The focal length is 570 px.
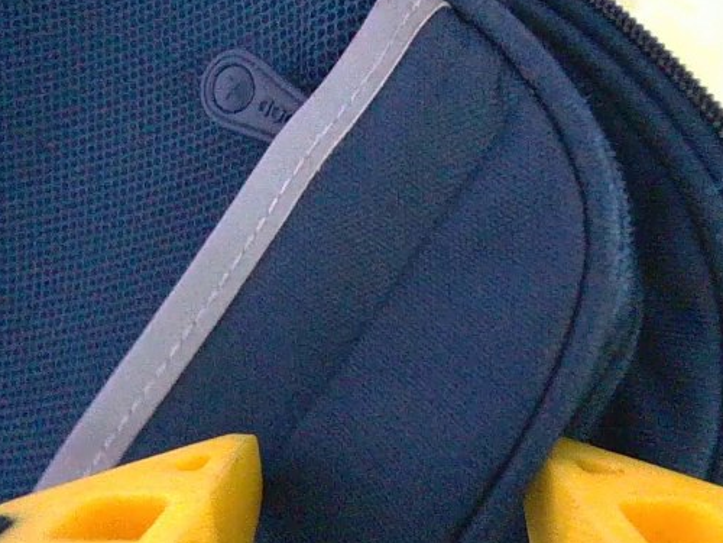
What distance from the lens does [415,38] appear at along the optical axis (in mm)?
91

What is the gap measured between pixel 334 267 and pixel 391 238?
1.1cm

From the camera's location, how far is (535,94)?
87mm

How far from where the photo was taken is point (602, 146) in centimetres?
8.2

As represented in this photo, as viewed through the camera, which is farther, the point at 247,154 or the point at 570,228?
the point at 247,154

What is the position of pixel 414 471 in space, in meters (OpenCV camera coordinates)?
(0.008, 0.030, 0.088)

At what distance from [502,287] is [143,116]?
76 mm

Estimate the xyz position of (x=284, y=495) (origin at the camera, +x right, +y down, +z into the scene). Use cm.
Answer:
(-1.3, 3.8, 9.9)

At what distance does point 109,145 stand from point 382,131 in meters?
0.057

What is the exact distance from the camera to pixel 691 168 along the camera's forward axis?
0.084 metres

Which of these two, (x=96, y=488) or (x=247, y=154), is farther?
(x=247, y=154)

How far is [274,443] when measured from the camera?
9.9 cm

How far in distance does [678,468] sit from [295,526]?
0.063 metres

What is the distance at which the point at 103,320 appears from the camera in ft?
0.369

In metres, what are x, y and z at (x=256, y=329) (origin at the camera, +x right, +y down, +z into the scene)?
(-0.018, 0.010, 0.099)

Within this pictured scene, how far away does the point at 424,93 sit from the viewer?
91mm

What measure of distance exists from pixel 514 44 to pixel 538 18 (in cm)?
1.1

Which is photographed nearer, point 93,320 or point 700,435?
point 700,435

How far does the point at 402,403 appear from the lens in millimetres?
90

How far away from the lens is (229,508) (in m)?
0.080
